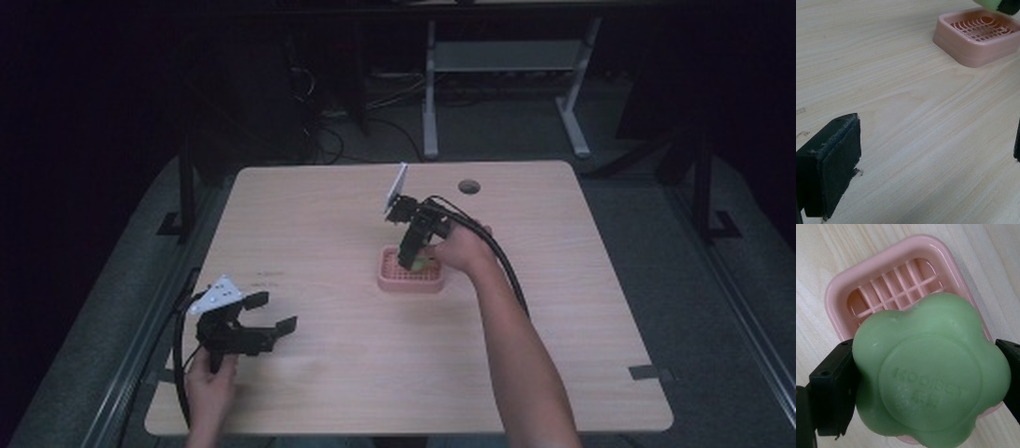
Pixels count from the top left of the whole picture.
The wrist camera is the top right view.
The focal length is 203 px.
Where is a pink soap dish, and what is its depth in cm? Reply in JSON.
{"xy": [978, 35], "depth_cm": 28.1}
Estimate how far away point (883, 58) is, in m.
0.25
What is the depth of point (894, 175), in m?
0.16
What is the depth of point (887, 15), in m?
0.32
